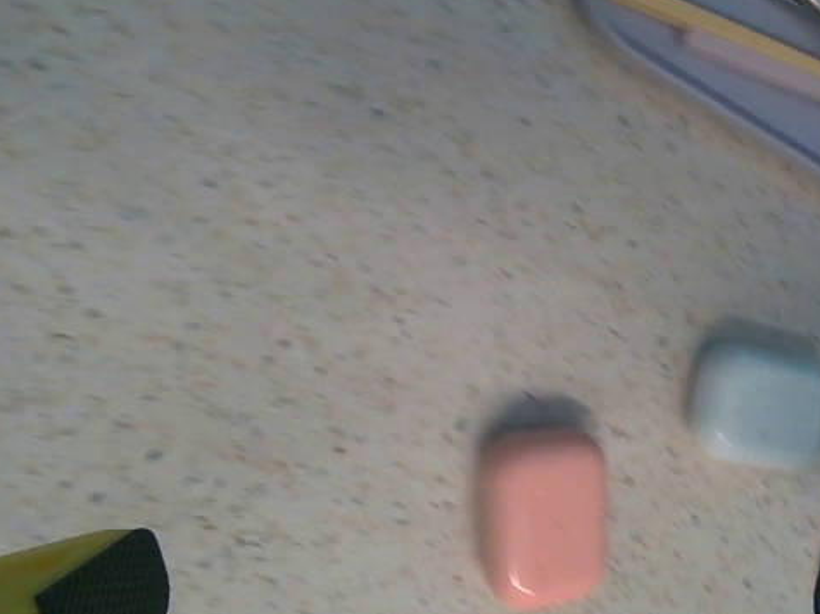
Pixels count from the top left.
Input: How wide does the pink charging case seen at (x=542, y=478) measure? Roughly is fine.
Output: 4 cm
